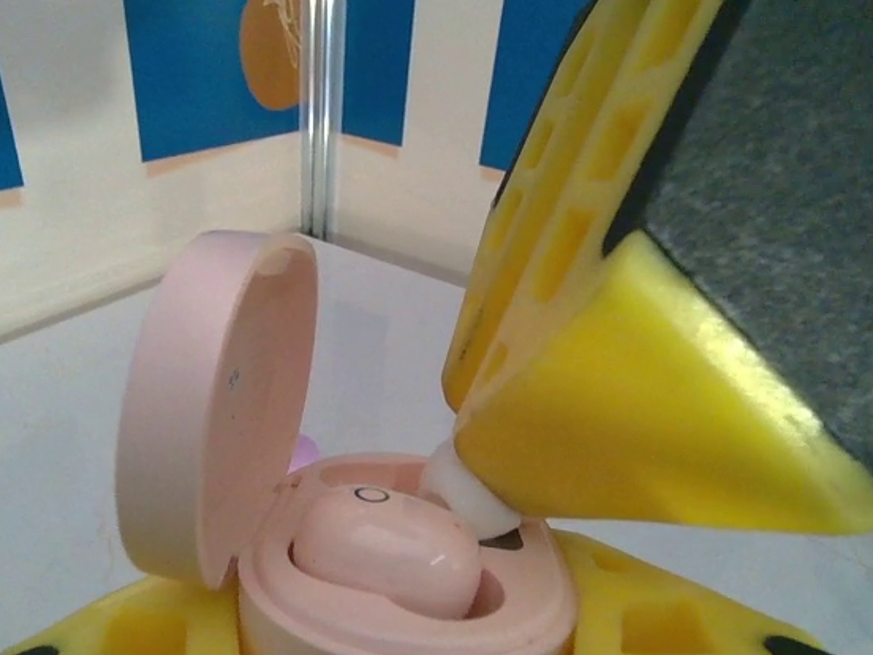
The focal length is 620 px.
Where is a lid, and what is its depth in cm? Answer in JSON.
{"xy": [193, 344], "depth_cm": 5.3}
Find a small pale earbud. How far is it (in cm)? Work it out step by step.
Pixel: (389, 543)
Endpoints: (303, 516), (480, 577)
Apparent size = √((480 - 303)² + (577 - 516)²) = 187 px
True size ≈ 2.0 cm
Distance = focal length × true size / apparent size = 620 × 2.0 / 187 = 6.6 cm
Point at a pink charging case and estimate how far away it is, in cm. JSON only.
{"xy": [312, 636], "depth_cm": 5.8}
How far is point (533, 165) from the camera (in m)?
0.09
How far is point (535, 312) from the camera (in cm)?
6.4
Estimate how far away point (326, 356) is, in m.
0.58
